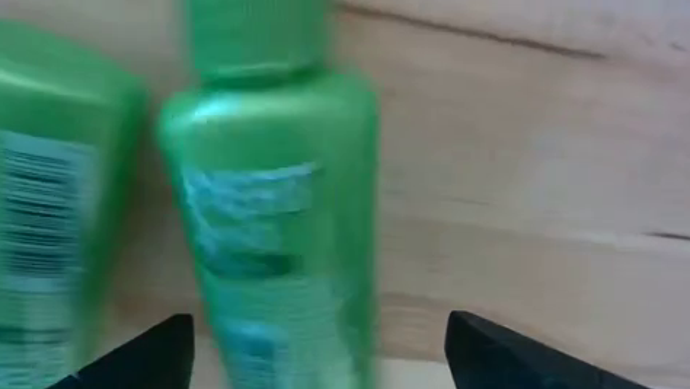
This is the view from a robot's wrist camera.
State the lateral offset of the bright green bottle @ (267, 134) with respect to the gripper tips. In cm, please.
1.4 cm to the left
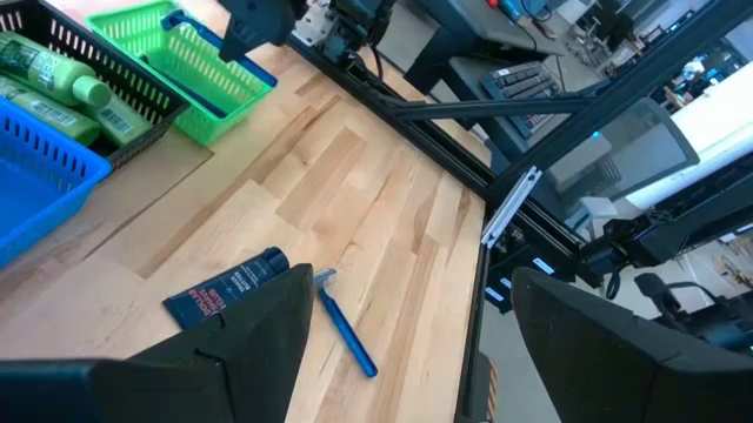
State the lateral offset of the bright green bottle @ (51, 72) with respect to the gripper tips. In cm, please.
27.5 cm to the left
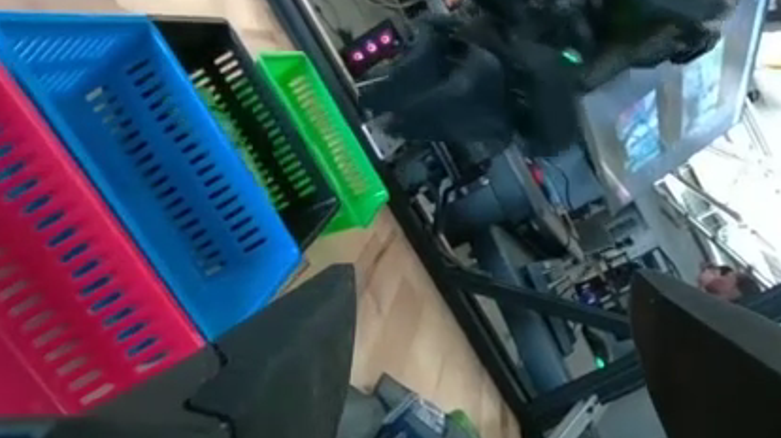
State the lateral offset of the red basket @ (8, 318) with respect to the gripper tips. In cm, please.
15.9 cm to the left
